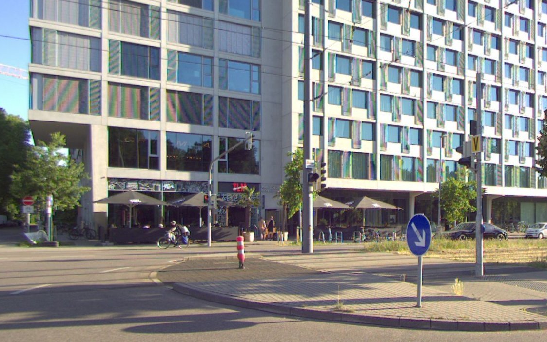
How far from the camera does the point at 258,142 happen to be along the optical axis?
42.9m

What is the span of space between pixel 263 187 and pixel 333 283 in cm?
3412

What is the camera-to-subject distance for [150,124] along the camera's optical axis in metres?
39.1

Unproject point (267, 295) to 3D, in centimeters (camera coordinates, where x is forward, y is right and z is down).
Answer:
(738, -9, 185)

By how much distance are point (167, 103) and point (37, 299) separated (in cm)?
3329

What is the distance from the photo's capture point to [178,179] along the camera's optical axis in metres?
39.8

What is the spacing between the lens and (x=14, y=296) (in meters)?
8.28

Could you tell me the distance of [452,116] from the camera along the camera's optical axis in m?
50.2

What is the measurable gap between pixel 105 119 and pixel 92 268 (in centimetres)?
2708

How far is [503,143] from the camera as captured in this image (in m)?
52.8

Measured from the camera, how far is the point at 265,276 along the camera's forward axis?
937 cm

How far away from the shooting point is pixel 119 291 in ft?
27.8

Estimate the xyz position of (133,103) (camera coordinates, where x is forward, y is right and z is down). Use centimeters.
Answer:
(3902, -1062, -493)

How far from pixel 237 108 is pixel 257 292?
35545 millimetres

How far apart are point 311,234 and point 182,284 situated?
29362 millimetres

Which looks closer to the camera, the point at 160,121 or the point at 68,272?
the point at 68,272

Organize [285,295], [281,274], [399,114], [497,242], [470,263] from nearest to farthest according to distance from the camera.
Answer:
[285,295], [281,274], [470,263], [497,242], [399,114]

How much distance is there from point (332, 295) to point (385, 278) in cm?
214

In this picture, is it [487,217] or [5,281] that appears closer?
[5,281]

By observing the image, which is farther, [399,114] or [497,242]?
[399,114]

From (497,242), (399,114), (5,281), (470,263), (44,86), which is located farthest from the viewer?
(399,114)

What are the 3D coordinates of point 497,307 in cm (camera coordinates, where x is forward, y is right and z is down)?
(639, 317, 185)

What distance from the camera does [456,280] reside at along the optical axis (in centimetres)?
929
